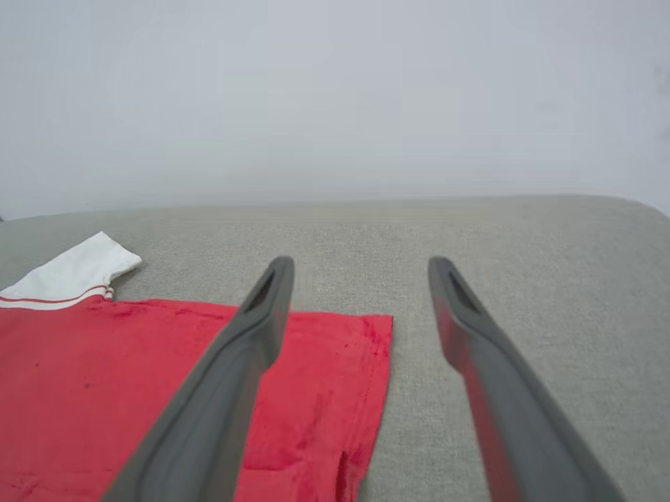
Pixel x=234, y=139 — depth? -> The camera is 61.8 cm from pixel x=234, y=139.
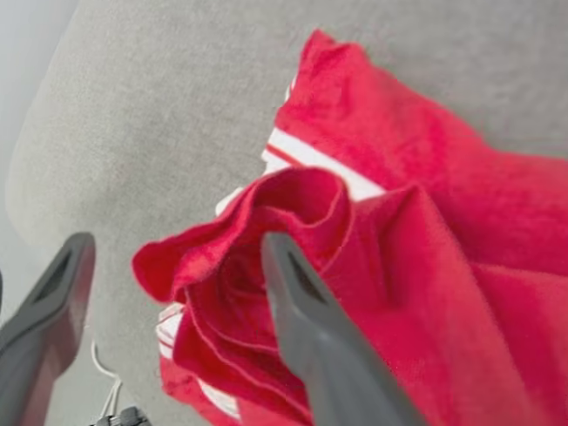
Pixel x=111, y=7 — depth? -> The camera is 39.2 cm from pixel x=111, y=7.
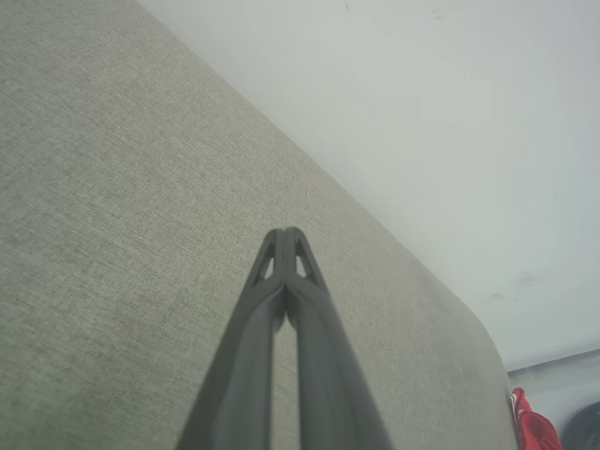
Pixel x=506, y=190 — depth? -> The camera is 65.5 cm from pixel x=506, y=190.
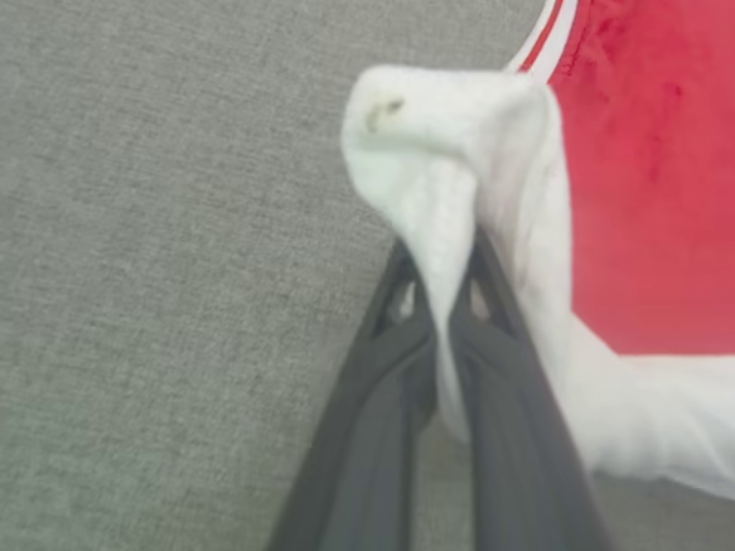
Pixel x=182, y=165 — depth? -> The camera is 19.3 cm from pixel x=182, y=165.
